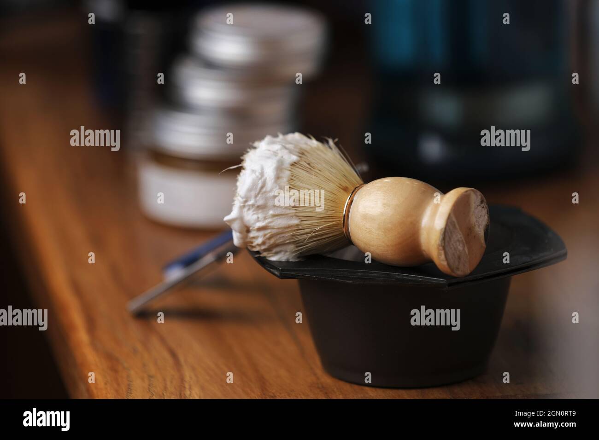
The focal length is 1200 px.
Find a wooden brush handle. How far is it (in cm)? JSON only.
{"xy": [419, 224], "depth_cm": 44.3}
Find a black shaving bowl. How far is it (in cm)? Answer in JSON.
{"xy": [393, 294], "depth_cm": 46.2}
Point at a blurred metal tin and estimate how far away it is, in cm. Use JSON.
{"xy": [208, 133], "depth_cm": 67.4}
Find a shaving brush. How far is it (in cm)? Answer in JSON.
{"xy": [350, 210], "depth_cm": 46.3}
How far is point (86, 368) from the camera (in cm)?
52.8
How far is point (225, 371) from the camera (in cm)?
51.9
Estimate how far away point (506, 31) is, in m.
0.67
